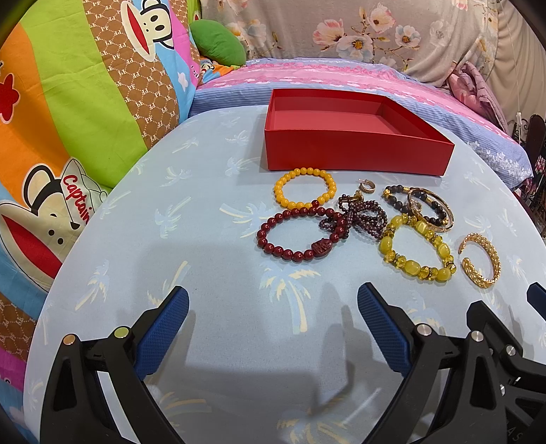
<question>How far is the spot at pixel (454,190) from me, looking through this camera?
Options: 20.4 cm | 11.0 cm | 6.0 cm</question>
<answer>20.4 cm</answer>
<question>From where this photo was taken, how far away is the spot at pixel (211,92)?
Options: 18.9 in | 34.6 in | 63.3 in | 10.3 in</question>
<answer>18.9 in</answer>
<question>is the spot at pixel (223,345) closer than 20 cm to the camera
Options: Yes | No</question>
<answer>Yes</answer>
